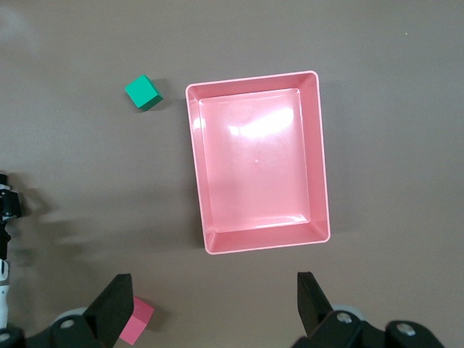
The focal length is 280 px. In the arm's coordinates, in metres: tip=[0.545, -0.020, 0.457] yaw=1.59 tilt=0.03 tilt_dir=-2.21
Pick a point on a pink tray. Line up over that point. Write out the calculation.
Pink tray: at (322, 159)
Going straight down, the gripper lands at: (232, 182)
Error right in the picture ≈ 0.172 m
Error up in the picture ≈ 0.052 m
Picture right, in the arm's axes = (cos(yaw), sin(yaw)) = (cos(1.59), sin(1.59)) = (-0.019, 1.000)
Picture up, in the arm's axes = (-sin(yaw), cos(yaw)) = (-1.000, -0.019)
Move = error right · picture right + error up · picture up = 0.172 · (-0.019, 1.000) + 0.052 · (-1.000, -0.019) = (-0.055, 0.171) m
Target = tip + move = (0.545, -0.020) + (-0.055, 0.171) = (0.490, 0.151) m
Length of the move = √((-0.055)² + 0.171²) = 0.180 m
Lined up to begin with (within 0.02 m)? 0.180 ≥ 0.02, so no
